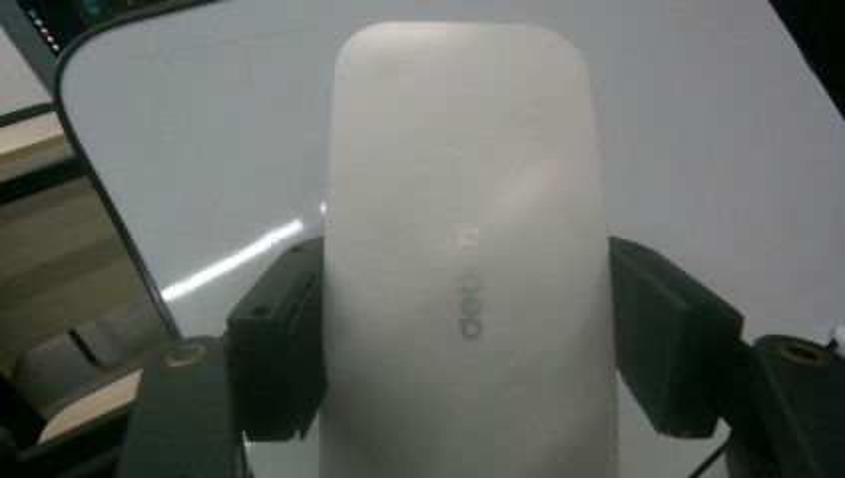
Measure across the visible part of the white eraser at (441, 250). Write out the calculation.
Real size ≈ 5.9 cm
Edge pixels: (325, 250), (606, 250)
Size in the image = 606 − 325 = 281 px
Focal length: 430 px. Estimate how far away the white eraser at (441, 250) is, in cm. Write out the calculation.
Depth = focal length × real size / size in the image = 430 × 5.9 / 281 = 9.0 cm
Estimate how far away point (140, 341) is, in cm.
156.6
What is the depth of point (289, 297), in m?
0.075
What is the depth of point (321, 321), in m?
0.088
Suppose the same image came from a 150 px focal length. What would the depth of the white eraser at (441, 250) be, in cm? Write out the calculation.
Depth = focal length × real size / size in the image = 150 × 5.9 / 281 = 3.1 cm
